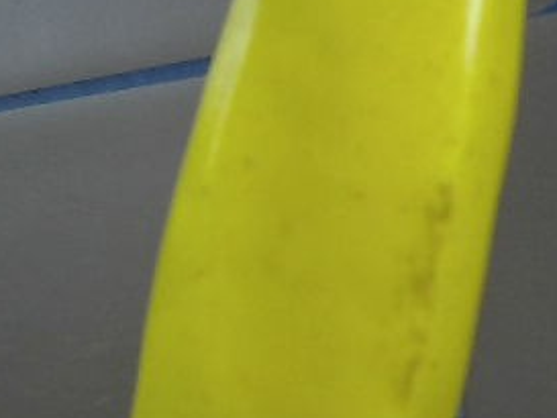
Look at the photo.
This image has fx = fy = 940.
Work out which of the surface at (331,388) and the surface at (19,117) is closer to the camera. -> surface at (331,388)
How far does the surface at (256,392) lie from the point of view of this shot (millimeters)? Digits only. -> 119
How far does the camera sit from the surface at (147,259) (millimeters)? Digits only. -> 484
